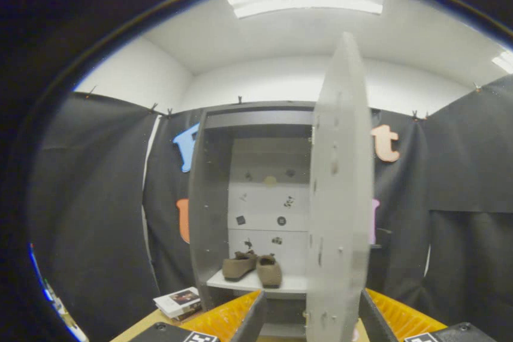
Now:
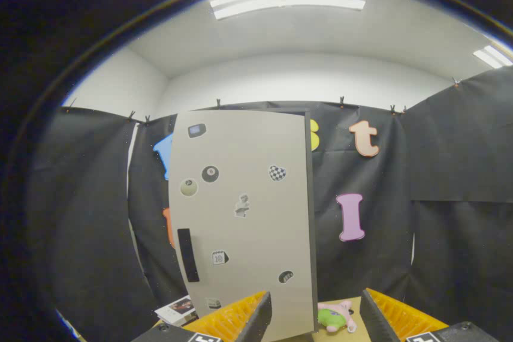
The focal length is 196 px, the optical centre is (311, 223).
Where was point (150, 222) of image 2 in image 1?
[163, 211]
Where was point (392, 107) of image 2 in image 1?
[414, 113]
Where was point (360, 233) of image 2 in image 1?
[374, 241]
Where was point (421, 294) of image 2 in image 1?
[430, 308]
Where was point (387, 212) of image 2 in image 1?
[404, 219]
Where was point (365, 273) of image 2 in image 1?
[376, 281]
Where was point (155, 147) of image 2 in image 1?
[175, 139]
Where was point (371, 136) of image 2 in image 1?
[392, 141]
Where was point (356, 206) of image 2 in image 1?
[373, 212]
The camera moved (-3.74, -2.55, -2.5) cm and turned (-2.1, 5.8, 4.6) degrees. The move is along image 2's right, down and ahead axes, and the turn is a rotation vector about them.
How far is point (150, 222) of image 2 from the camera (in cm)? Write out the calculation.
In image 1: (163, 211)
Lens distortion: too large to triangulate
Depth ~ 88.9 cm
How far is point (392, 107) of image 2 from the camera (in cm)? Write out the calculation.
In image 1: (414, 113)
Lens distortion: too large to triangulate
Depth ~ 110.5 cm
